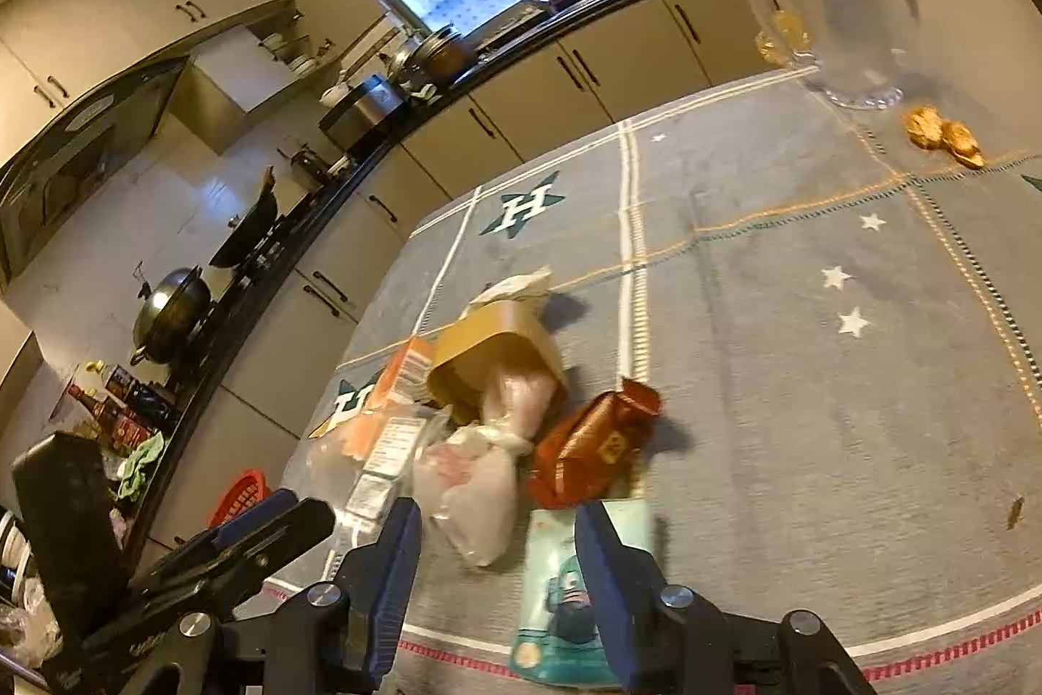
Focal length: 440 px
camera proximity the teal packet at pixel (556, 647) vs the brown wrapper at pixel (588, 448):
The teal packet.
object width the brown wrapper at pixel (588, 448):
34 millimetres.
